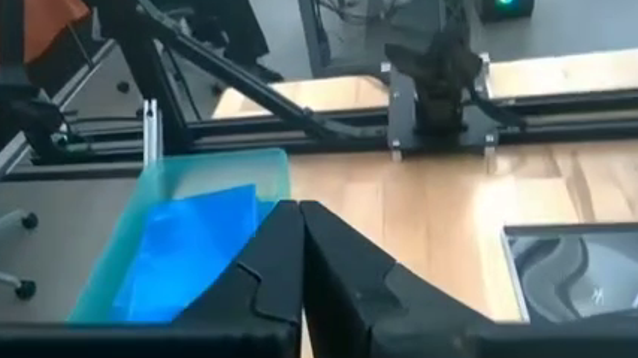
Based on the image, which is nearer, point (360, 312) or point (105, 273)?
point (360, 312)

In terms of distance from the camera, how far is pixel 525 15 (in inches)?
98.33

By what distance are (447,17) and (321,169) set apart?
237 mm

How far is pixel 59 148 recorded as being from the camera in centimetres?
72.0

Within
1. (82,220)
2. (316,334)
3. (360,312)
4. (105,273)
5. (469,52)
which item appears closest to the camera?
(360,312)

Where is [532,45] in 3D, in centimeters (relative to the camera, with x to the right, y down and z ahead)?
(96.1, -61.2, 228.8)

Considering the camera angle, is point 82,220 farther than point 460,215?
Yes

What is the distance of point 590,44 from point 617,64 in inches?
69.52

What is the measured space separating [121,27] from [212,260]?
0.304 m

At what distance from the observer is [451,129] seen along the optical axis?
0.610 metres

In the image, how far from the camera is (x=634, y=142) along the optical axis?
1.925 ft

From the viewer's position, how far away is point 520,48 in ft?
7.494

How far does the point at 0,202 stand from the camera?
6.526 ft

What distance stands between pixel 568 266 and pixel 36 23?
2801mm

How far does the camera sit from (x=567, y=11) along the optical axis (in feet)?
8.041

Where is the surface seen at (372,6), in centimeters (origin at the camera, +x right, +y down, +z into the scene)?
(27.5, -90.0, 250.6)

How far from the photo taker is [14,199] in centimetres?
198.3

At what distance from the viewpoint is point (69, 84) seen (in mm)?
2793

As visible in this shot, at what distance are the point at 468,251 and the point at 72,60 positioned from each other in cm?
298.5

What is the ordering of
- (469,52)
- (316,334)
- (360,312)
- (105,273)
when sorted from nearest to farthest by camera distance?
(360,312) → (316,334) → (105,273) → (469,52)

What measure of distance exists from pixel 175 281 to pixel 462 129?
38.2 centimetres

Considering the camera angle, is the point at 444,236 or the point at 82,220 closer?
the point at 444,236

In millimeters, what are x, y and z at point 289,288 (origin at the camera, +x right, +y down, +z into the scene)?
(-4, 15, 66)
